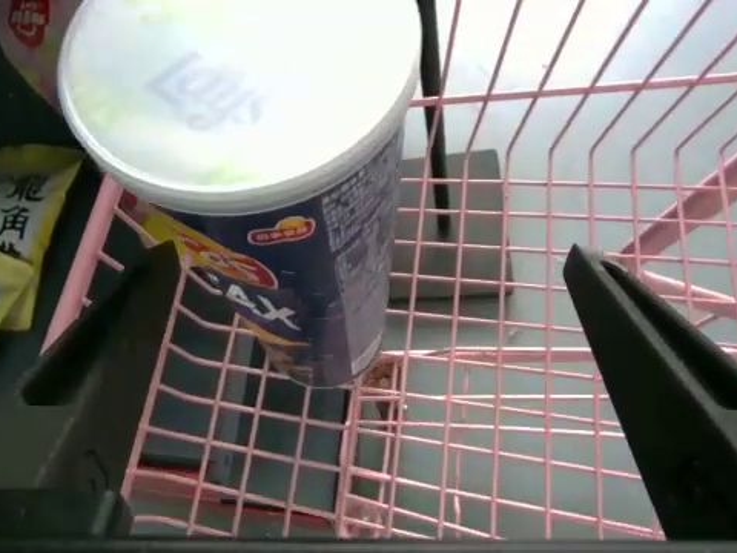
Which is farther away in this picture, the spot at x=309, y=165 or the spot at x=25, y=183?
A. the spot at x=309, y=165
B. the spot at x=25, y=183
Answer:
B
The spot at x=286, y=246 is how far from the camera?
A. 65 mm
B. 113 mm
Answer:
B
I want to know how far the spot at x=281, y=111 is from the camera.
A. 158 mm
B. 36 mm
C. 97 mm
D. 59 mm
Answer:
C
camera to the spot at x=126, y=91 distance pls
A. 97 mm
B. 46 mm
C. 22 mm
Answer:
A
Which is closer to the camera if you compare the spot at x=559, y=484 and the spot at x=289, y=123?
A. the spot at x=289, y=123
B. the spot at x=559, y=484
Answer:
A
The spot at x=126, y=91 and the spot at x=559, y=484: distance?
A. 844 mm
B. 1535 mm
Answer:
A
